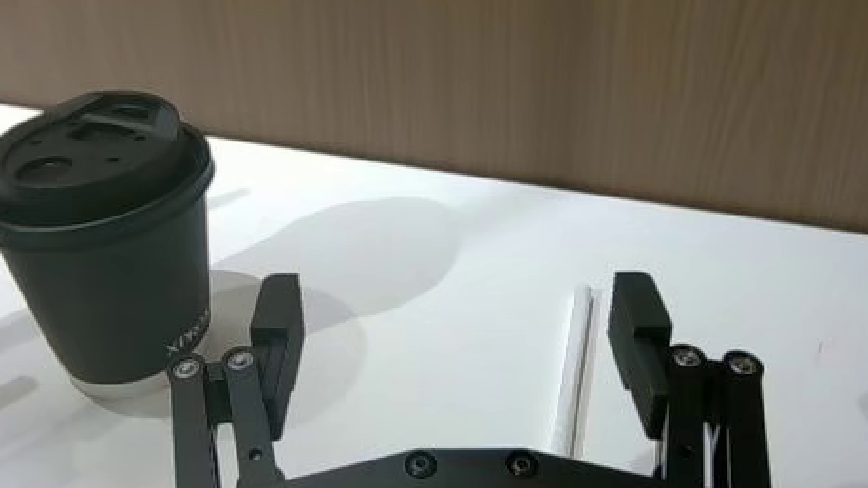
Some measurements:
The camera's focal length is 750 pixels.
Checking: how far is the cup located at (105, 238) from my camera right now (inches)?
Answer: 10.1 inches
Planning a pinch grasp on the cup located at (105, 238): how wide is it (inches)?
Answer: 3.2 inches
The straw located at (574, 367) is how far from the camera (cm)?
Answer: 32.3 centimetres
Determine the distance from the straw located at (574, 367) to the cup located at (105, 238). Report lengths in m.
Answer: 0.199 metres
